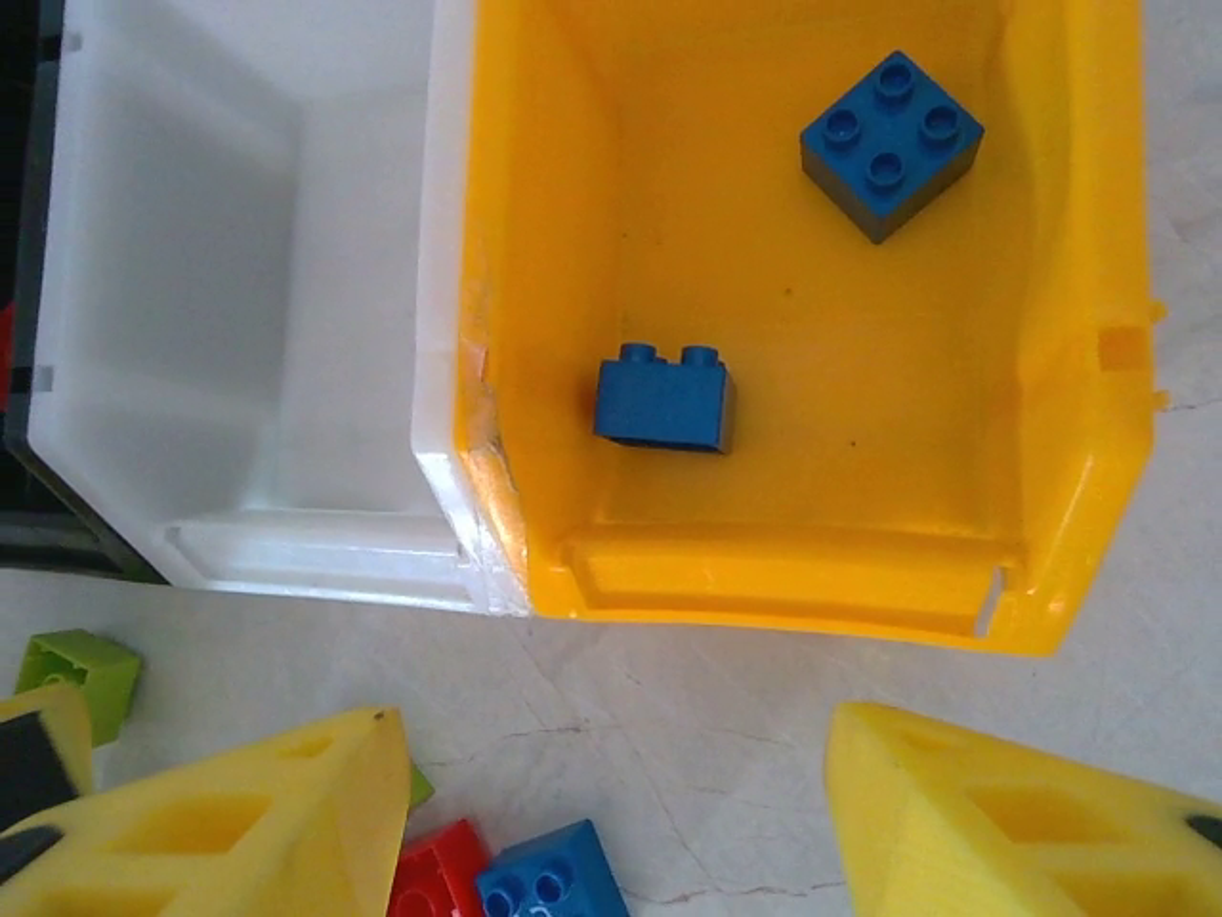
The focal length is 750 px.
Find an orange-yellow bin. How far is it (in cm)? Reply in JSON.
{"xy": [764, 575], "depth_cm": 16.7}
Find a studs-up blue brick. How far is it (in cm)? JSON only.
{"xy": [890, 144], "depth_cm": 18.2}
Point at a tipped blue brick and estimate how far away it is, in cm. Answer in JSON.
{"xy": [661, 398], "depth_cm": 18.3}
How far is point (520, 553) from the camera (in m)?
0.170
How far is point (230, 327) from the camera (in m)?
0.230
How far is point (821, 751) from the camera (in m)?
0.199
